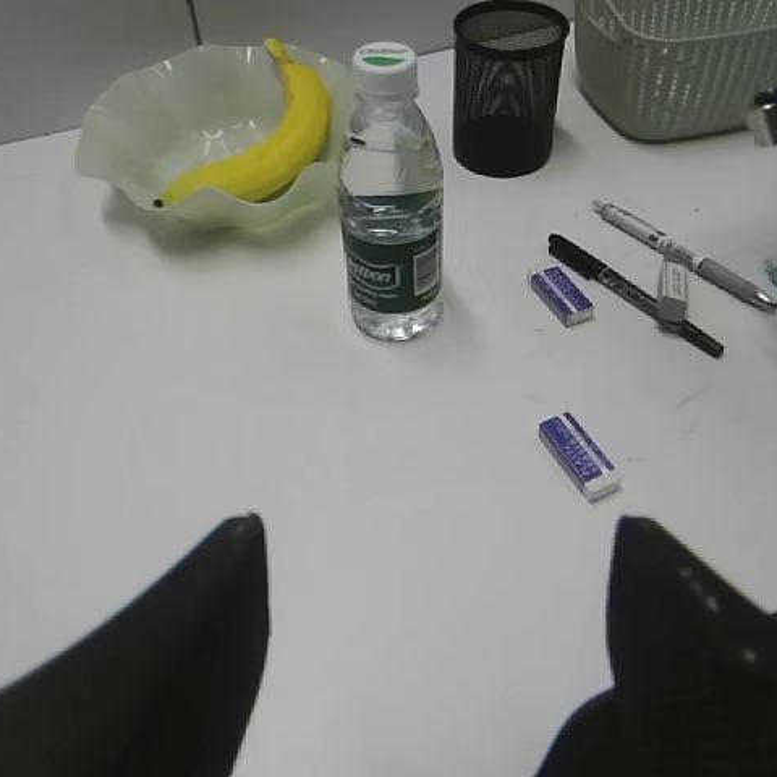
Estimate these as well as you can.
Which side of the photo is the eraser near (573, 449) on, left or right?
right
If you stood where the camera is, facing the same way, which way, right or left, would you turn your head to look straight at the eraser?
right
